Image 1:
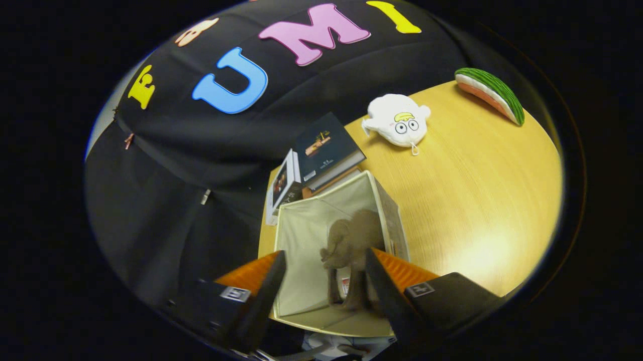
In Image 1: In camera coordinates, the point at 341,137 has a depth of 403mm.
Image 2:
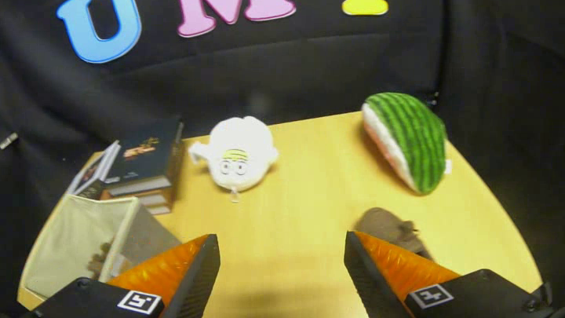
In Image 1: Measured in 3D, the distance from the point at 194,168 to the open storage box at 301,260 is 872mm.
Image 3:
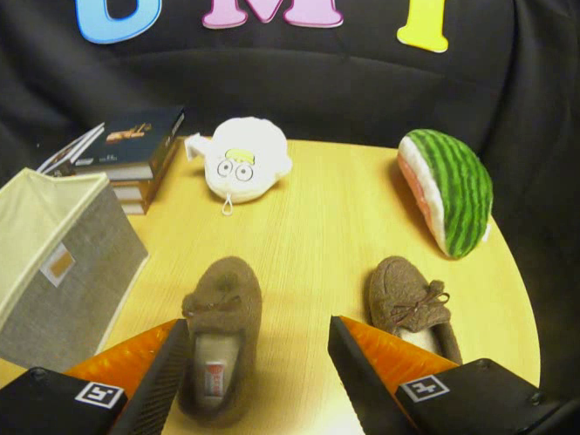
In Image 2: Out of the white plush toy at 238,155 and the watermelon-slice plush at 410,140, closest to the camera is the watermelon-slice plush.
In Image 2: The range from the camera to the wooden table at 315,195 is 509mm.
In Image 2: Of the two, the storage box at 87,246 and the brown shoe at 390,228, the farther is the storage box.
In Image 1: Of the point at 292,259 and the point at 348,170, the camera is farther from the point at 348,170.
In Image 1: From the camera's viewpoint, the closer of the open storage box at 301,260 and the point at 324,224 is the open storage box at 301,260.
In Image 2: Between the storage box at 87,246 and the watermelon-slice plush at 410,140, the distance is 668mm.
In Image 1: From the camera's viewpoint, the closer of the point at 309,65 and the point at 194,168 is the point at 309,65.
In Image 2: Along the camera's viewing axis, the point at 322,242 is 415mm out.
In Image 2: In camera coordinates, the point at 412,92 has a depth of 908mm.
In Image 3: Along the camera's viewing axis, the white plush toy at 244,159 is 459mm out.
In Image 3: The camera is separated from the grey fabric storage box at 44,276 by 186mm.
